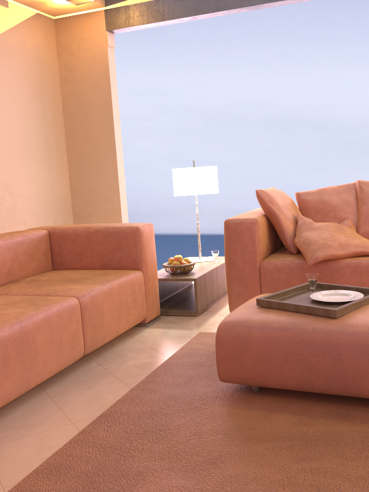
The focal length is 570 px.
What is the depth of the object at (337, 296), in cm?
260.4
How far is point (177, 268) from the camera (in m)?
4.032
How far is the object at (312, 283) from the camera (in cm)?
278.0
